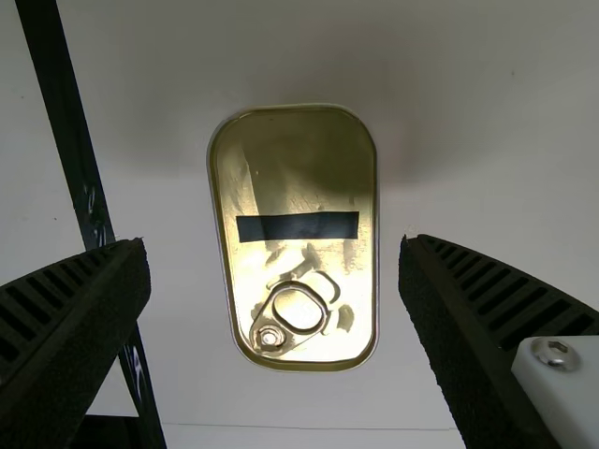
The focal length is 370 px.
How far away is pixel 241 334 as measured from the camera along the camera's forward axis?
0.481ft

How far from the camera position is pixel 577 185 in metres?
0.163

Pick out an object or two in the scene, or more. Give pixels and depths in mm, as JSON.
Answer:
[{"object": "dark strip", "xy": [298, 226], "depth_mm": 131}]

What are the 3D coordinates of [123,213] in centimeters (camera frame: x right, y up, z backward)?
(-9.0, 0.5, -18.6)

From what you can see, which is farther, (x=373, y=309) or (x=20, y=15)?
(x=20, y=15)

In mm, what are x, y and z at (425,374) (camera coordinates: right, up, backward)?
(70, -84, -203)

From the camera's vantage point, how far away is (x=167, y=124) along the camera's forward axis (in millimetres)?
169

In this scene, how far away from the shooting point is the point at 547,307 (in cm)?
7.6

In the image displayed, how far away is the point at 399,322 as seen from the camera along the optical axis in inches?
7.62

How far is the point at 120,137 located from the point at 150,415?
0.173 metres

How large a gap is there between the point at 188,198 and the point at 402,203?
0.339ft

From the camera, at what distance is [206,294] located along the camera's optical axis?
19.7cm

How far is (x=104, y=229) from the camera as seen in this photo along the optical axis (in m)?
0.190

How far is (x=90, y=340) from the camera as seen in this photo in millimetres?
80

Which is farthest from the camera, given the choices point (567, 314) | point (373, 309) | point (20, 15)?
point (20, 15)

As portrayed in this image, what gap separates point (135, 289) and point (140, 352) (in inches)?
5.08

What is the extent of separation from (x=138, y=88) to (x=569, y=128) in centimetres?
19.0
